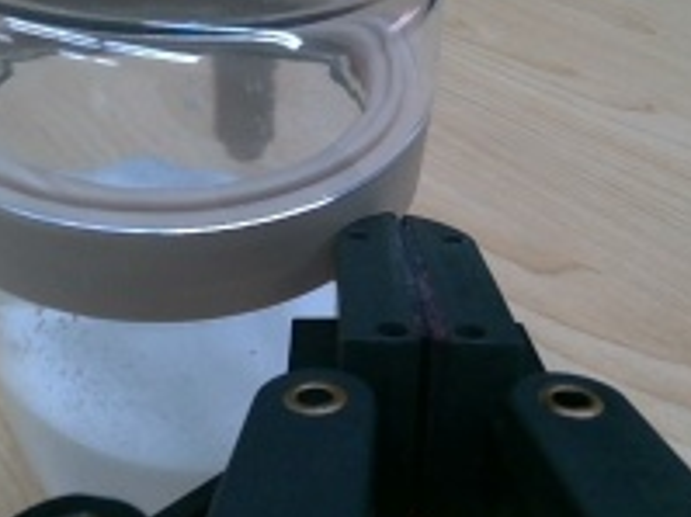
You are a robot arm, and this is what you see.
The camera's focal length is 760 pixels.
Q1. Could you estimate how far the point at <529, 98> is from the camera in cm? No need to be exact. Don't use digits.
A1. twenty-eight centimetres

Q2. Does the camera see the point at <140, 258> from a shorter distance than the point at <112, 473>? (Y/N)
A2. Y

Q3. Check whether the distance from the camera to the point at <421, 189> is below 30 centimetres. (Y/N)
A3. Y

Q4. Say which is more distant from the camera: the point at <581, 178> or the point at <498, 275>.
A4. the point at <581, 178>

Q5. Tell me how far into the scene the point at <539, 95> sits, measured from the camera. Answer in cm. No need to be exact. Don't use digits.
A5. twenty-eight centimetres

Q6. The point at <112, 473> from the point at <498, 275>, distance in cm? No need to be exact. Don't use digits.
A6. twelve centimetres

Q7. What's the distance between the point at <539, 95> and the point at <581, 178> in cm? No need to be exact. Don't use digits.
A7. five centimetres

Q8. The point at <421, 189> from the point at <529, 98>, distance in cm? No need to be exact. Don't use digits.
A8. seven centimetres

